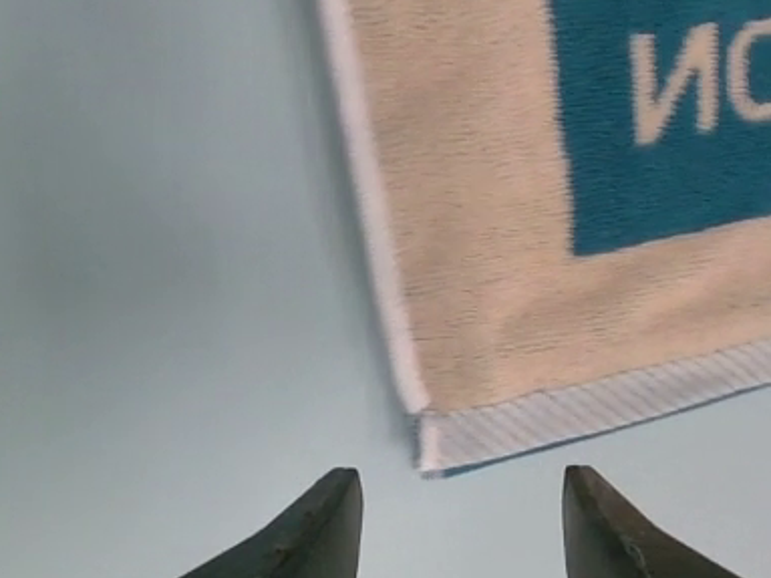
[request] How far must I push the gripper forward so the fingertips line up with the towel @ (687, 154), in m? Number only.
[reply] 0.094
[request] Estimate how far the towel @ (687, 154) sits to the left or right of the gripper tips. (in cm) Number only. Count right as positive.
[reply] 6.0
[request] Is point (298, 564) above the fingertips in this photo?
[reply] no
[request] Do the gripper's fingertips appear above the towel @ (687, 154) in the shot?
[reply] no
